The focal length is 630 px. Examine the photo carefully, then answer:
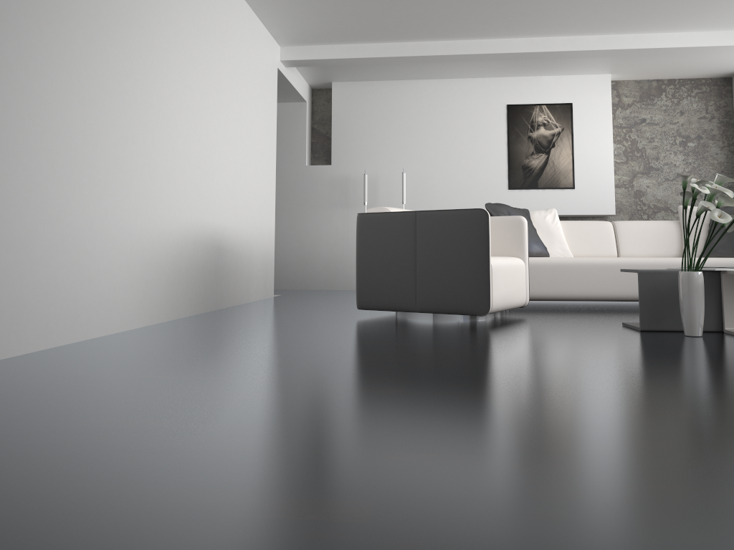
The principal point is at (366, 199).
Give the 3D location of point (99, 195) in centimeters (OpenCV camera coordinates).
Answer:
(-126, -2, 297)

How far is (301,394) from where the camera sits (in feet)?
5.66

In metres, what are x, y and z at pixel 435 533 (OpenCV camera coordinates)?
(0.09, 0.45, 0.85)

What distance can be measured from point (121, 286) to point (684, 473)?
2.73 meters

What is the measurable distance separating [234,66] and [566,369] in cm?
369

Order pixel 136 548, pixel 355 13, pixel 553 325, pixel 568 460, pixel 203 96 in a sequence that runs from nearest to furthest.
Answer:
pixel 136 548 → pixel 568 460 → pixel 553 325 → pixel 203 96 → pixel 355 13

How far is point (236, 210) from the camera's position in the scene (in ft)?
16.3

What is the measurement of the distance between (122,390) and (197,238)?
8.05 feet

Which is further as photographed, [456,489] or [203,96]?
[203,96]

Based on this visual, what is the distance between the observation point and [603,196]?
7168 millimetres

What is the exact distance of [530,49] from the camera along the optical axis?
609cm

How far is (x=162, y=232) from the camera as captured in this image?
364 cm

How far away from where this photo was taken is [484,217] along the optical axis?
360 cm

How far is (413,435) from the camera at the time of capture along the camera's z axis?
132 centimetres

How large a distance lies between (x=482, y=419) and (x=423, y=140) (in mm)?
6133

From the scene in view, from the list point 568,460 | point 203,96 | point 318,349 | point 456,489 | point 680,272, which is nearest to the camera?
point 456,489

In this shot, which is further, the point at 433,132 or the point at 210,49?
the point at 433,132

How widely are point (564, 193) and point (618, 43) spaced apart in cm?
188

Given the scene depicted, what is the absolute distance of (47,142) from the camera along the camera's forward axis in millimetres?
2577

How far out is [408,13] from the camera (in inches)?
217

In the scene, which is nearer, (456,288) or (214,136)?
(456,288)

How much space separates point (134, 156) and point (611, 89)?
6030mm

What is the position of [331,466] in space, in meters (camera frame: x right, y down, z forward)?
(-0.06, 0.48, 1.13)
